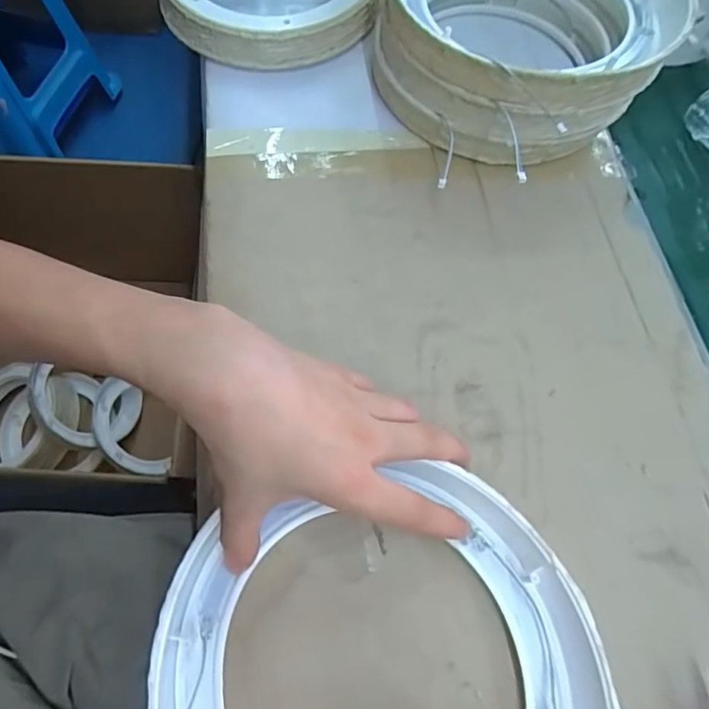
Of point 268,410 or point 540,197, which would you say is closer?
point 268,410

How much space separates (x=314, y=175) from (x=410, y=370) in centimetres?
17.2

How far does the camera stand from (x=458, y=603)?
1.106ft

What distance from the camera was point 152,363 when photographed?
0.771 feet

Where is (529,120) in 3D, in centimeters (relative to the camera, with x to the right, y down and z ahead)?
(12.3, -17.0, 38.6)

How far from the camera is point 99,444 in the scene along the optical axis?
942 mm

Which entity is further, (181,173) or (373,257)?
(181,173)

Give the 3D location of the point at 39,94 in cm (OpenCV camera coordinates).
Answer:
(-73.5, -60.4, 106.8)

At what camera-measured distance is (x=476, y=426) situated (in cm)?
37.1

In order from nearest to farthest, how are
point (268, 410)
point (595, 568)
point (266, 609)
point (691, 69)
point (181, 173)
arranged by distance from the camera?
point (268, 410), point (266, 609), point (595, 568), point (691, 69), point (181, 173)

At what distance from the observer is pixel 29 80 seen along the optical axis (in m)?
1.374

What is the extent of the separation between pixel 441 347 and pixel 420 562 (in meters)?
0.133

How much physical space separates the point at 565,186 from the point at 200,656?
403 mm

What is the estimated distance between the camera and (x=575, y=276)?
411 millimetres

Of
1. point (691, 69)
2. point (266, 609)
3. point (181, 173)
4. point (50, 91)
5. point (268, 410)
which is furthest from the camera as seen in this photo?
point (50, 91)

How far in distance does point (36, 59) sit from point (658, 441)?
1703mm

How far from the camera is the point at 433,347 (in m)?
0.385

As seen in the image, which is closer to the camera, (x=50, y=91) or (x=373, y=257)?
(x=373, y=257)

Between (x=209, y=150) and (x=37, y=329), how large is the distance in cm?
23.0

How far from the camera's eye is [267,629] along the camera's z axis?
31.6 centimetres

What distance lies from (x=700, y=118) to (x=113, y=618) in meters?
0.590

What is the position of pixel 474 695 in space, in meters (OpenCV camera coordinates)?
(0.056, 0.171, 0.326)

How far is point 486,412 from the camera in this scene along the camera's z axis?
0.375 meters
